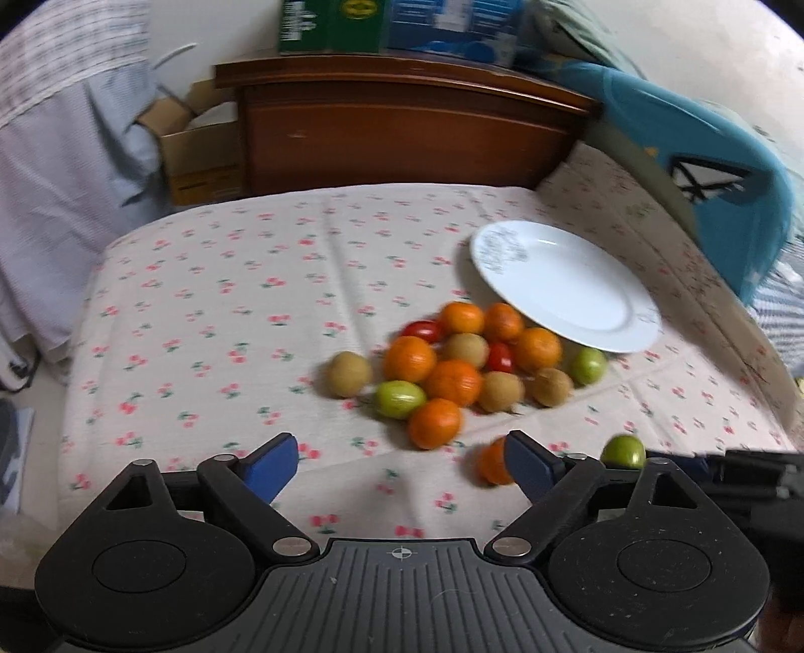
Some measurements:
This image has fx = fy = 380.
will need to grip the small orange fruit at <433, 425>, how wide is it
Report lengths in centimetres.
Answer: Approximately 3.2 centimetres.
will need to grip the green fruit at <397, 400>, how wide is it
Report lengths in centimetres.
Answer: Approximately 3.0 centimetres.
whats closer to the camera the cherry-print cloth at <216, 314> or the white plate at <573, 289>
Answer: The cherry-print cloth, by the look of it.
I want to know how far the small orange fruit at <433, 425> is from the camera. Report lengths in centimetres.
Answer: 20.2 centimetres or so.
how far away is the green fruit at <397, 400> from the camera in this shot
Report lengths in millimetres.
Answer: That's 217 millimetres.
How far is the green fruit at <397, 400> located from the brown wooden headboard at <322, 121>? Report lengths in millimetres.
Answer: About 340 millimetres apart.
